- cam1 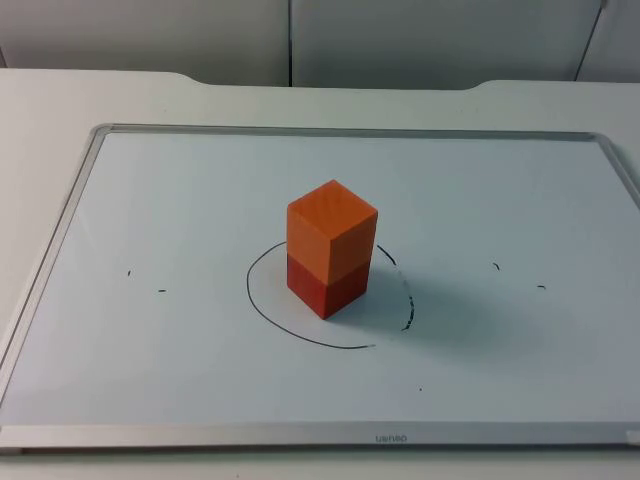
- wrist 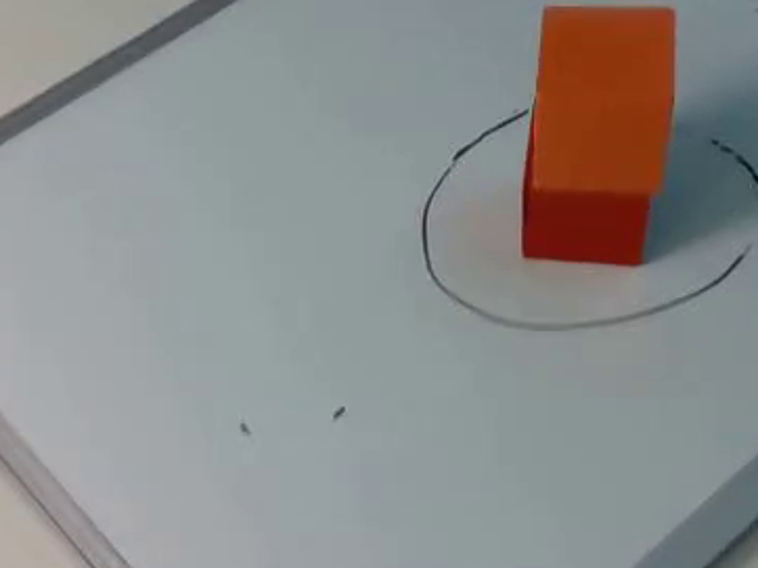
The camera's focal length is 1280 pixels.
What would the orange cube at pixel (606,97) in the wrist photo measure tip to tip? 11 centimetres or so.
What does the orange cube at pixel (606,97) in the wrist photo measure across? Around 5 centimetres, I'd say.
